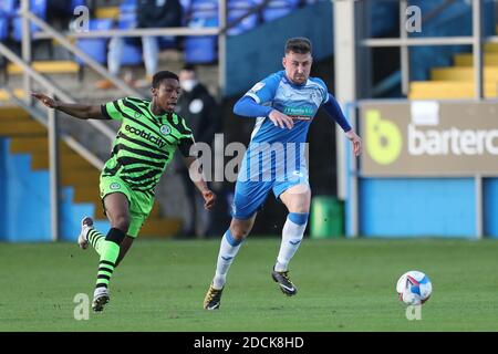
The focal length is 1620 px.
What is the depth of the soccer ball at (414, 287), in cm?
1207.0
